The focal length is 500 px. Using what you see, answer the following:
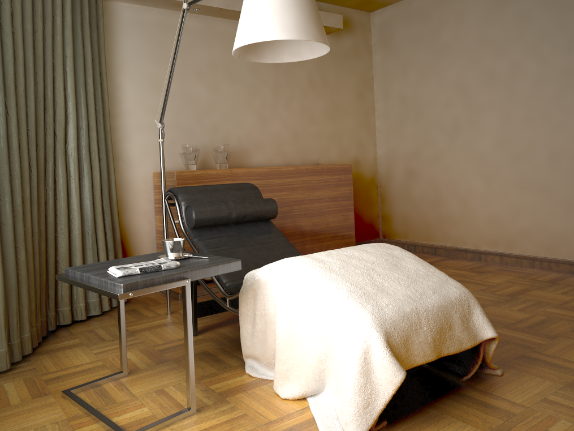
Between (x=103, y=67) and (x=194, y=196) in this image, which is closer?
(x=194, y=196)

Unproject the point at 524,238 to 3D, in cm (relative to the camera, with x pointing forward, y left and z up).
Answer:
(405, -191, -18)

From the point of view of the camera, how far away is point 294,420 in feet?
5.95

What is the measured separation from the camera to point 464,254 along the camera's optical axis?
4.51 meters

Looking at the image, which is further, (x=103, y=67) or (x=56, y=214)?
(x=103, y=67)

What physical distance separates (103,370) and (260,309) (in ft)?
2.63

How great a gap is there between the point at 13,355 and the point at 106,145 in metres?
1.46

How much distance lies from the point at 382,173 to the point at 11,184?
3.63 meters

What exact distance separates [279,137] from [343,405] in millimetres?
3103

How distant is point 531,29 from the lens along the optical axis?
3.79m

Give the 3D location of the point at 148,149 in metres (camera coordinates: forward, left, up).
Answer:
(3.78, 1.06, 0.50)

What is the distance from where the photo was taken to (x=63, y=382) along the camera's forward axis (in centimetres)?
224

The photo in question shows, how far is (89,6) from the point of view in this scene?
319 centimetres

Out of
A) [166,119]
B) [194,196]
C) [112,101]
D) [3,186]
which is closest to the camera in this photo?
[3,186]

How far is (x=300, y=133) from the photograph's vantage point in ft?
15.2

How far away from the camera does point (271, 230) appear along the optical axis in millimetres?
3018

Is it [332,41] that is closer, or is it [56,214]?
[56,214]

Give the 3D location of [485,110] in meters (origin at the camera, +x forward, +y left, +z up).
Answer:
(4.18, -1.69, 0.89)

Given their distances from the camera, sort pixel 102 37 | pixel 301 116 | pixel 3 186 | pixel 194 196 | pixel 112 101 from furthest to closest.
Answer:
pixel 301 116 > pixel 112 101 > pixel 102 37 > pixel 194 196 > pixel 3 186

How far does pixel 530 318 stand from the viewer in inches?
110

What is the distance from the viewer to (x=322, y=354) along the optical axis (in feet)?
6.17

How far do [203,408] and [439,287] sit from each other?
3.30 feet

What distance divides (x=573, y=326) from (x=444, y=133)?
7.59 feet
